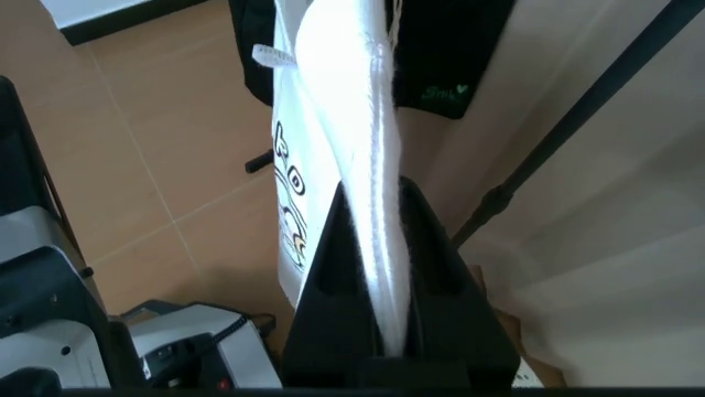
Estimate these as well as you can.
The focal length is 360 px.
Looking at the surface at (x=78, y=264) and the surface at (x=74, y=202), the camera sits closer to the surface at (x=78, y=264).
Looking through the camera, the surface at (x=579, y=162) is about 68 centimeters away.
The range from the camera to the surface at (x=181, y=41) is 163 centimeters.
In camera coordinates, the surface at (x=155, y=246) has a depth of 120 centimeters.
